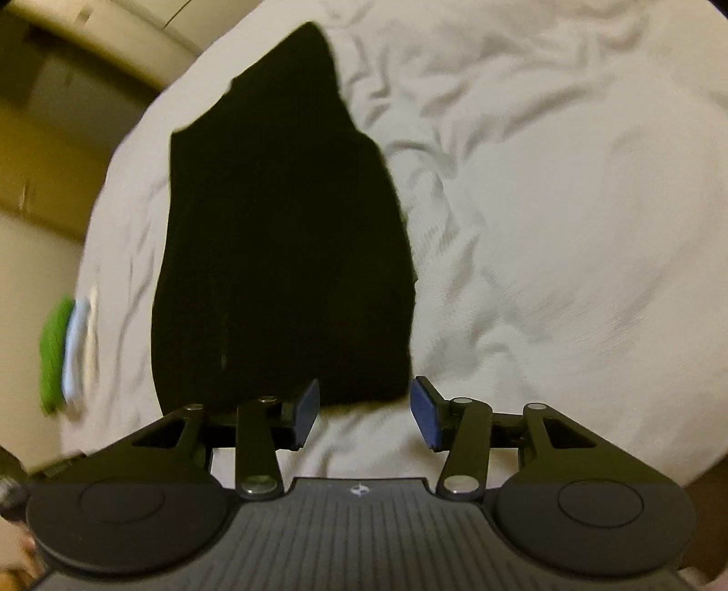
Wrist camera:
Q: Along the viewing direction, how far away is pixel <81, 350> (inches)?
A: The camera is 25.0 in from pixel <81, 350>.
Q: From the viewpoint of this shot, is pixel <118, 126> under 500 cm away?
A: Yes
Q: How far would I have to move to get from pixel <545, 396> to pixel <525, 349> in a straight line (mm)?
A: Straight line: 34 mm.
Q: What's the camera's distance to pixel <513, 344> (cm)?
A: It's roughly 20.7 cm from the lens.
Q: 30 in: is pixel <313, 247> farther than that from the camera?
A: No
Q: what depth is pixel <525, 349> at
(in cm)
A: Close to 20.2 cm.
